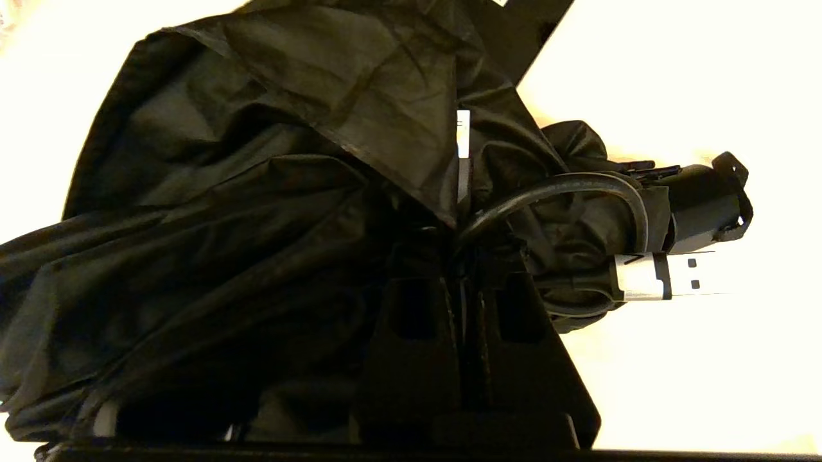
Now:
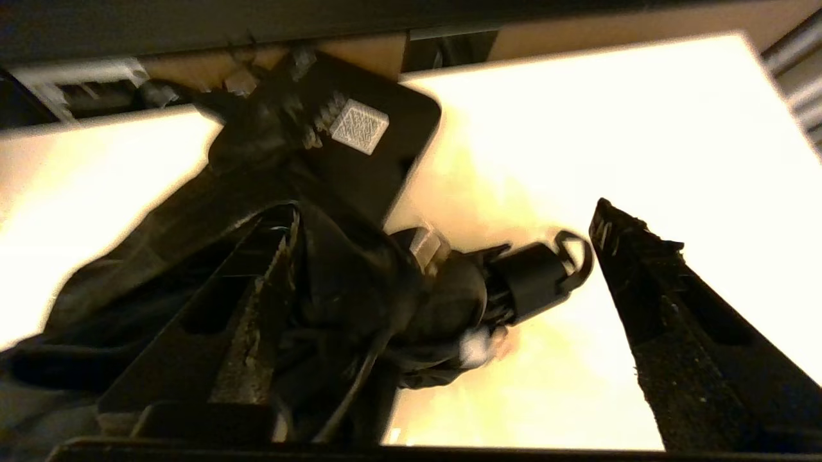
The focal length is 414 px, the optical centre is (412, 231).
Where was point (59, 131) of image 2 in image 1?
out of view
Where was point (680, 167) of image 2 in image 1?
out of view
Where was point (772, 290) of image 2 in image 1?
out of view
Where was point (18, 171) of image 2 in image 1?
out of view
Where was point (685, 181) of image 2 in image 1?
out of view
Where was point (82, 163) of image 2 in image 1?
out of view
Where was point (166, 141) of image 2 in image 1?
out of view
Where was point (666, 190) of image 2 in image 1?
out of view
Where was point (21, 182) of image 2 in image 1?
out of view
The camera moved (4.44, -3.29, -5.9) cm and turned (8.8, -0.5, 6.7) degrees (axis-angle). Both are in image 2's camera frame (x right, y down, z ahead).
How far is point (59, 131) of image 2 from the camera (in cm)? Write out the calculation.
Match in image 1: out of view, so can't triangulate
Depth: about 21.9 cm
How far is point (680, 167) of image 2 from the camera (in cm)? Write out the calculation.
Match in image 1: out of view, so can't triangulate
Depth: about 27.1 cm
